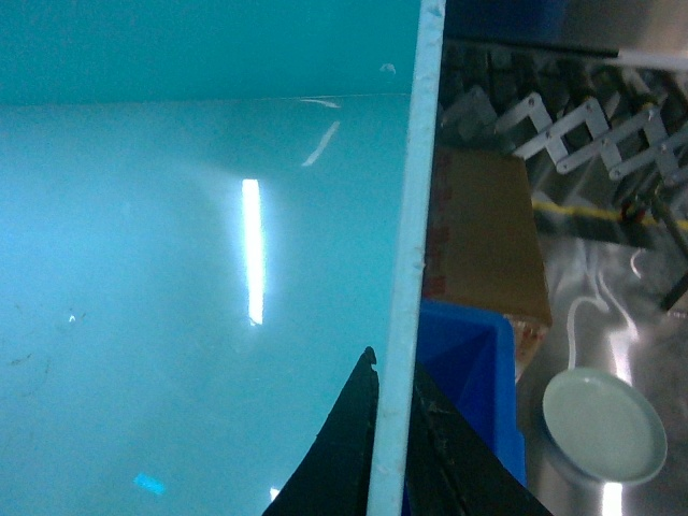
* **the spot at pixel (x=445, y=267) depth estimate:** 28.0 in
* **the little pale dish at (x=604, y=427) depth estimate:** 28.0 in
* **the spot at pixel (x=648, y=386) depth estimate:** 30.3 in
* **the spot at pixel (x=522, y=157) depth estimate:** 38.9 in
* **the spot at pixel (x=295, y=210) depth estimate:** 6.7 in
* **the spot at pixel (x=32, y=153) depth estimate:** 8.3 in
